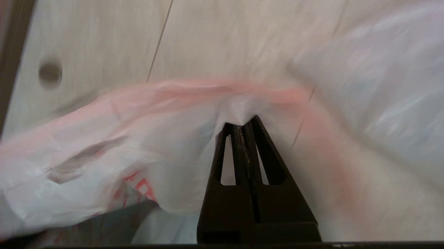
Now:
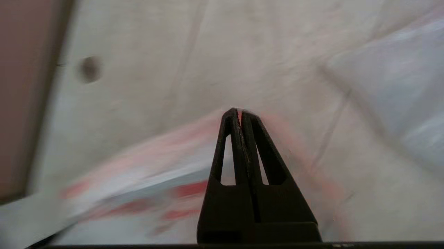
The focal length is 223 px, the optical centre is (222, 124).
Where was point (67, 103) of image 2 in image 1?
[24, 108]
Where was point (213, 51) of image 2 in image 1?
[181, 50]
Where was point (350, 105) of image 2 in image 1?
[316, 101]
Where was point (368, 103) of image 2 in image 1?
[332, 98]
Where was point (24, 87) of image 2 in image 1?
out of view
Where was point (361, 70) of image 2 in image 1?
[323, 64]
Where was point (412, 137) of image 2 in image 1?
[373, 128]
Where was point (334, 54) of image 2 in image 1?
[299, 52]
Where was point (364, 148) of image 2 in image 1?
[331, 143]
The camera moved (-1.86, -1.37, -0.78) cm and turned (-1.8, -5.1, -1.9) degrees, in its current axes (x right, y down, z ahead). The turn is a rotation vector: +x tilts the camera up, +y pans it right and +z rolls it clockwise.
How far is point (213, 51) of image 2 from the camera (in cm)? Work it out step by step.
In image 1: (181, 50)
Lens distortion: small
Without the rotation = (181, 50) rotated by (1.8, 5.1, 1.9) degrees = (203, 42)
Parallax in x = 203 - 213 = -10 px
Pixels from centre = 203 - 222 = -19 px
Depth = (focal length × move right - pixels from centre × move ahead) / parallax = (223 × (-1.86) - (-19) × (-0.78)) / (-10) = (-414.78 - 14.82) / (-10) = -429.6 / (-10) = 43.0 cm
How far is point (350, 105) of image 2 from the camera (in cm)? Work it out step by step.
In image 1: (316, 101)
Lens distortion: small
Without the rotation = (316, 101) rotated by (1.8, 5.1, 1.9) degrees = (342, 96)
Parallax in y = 96 - 105 = -9 px, too small to triangulate
Estimated depth ≈ 36.0 cm
